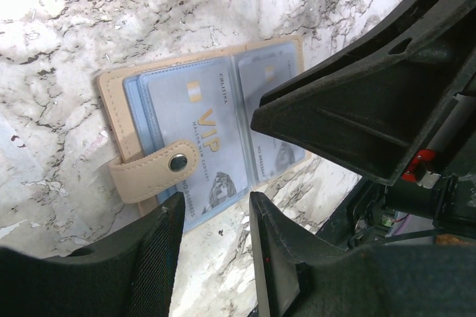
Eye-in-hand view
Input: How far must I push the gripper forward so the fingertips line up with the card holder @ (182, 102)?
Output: The card holder @ (182, 102): 0.049 metres.
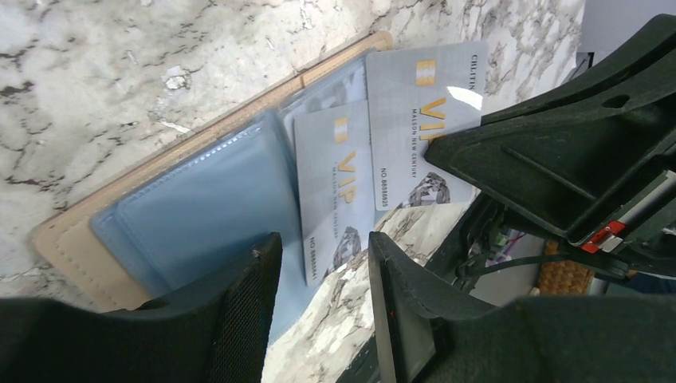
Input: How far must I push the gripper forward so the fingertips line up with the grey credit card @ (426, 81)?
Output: The grey credit card @ (426, 81): 0.062 metres.
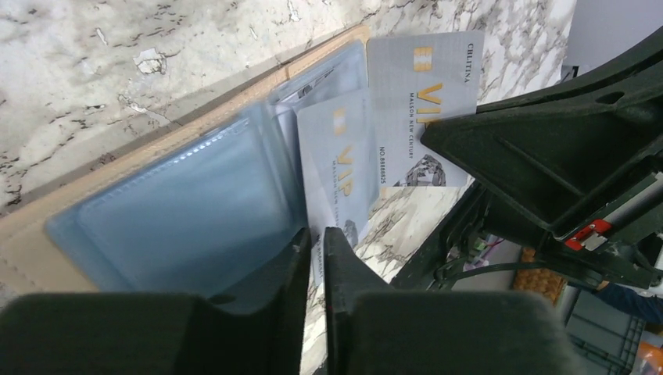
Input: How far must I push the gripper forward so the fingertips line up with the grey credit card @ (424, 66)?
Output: The grey credit card @ (424, 66): 0.072 metres.
